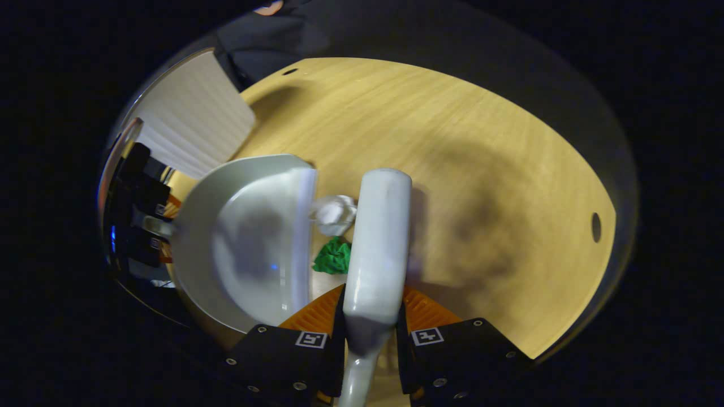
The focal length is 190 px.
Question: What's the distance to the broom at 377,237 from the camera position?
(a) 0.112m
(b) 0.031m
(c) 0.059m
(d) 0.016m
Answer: a

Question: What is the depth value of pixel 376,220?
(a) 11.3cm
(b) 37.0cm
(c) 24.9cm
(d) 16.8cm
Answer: a

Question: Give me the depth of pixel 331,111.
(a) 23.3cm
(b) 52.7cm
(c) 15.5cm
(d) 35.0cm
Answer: a

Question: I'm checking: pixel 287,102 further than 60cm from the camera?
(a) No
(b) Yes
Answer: a

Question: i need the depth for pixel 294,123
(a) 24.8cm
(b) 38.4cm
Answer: a

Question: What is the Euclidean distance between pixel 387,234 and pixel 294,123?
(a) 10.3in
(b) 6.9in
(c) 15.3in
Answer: a

